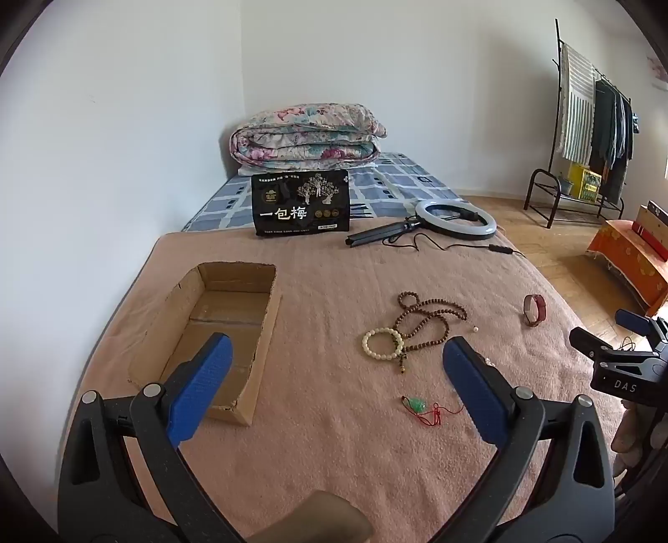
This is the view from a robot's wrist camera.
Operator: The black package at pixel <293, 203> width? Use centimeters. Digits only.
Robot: 14.9
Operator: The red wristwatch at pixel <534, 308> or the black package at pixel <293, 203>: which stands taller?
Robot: black package
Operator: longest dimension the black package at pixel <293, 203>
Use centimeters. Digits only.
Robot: 23.4
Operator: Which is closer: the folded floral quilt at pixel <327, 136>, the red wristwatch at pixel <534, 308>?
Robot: red wristwatch
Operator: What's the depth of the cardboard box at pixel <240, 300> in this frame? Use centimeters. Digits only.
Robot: 42.8
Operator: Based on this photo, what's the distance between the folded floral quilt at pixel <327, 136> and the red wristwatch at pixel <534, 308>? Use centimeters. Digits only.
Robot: 107.5
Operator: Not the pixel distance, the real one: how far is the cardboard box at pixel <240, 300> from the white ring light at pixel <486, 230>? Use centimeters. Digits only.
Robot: 60.9
